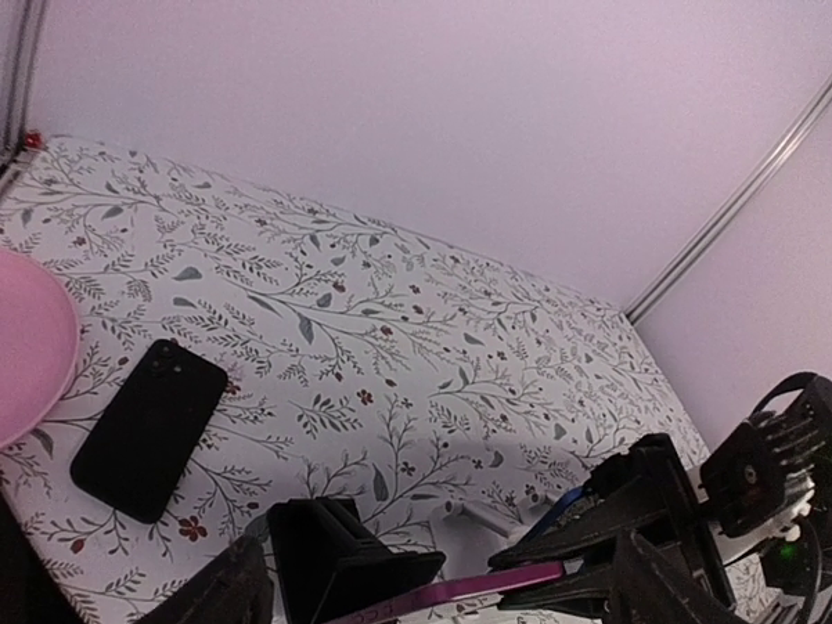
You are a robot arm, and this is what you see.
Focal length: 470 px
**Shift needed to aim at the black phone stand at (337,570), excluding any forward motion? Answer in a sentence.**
Adjust 5.1 centimeters to the left and 11.3 centimeters down.

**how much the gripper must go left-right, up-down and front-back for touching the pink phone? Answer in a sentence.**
It needs 0.0 centimeters to the right, 5.2 centimeters down and 2.4 centimeters forward.

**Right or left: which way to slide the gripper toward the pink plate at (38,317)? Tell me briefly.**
Left, as far as I can tell.

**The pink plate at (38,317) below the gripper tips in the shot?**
No.

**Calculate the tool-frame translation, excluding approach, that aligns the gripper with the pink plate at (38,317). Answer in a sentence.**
Aligning the claw with the pink plate at (38,317) in the end effector's frame takes 30.8 centimeters to the left and 2.4 centimeters down.

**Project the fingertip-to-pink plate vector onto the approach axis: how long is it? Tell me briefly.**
About 18.4 centimeters, forward only.

